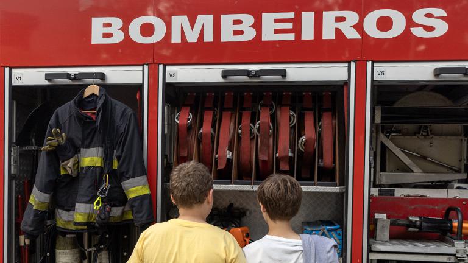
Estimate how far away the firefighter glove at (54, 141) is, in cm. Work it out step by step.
Opposite edges: (59, 128), (44, 151)
Physical size ≈ 18.3 cm
Apparent size = sqrt((59 - 44)^2 + (151 - 128)^2) = 27 px
Focal length ≈ 350 px
Distance from the camera = focal length * physical size / apparent size = 350 * 18.3 / 27 = 237.2 cm
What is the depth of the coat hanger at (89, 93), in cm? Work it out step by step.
Opposite edges: (94, 72), (88, 113)
Physical size ≈ 29.3 cm
Apparent size = sqrt((94 - 88)^2 + (113 - 72)^2) = 41 px
Distance from the camera = focal length * physical size / apparent size = 350 * 29.3 / 41 = 250.1 cm
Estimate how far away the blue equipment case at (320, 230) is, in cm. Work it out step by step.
Opposite edges: (302, 222), (341, 249)
Physical size ≈ 35.4 cm
Apparent size = sqrt((341 - 302)^2 + (249 - 222)^2) = 47 px
Distance from the camera = focal length * physical size / apparent size = 350 * 35.4 / 47 = 263.6 cm
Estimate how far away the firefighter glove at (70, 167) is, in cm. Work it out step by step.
Opposite edges: (75, 155), (75, 176)
Physical size ≈ 14.6 cm
Apparent size = 176 - 155 = 21 px
Distance from the camera = focal length * physical size / apparent size = 350 * 14.6 / 21 = 243.3 cm
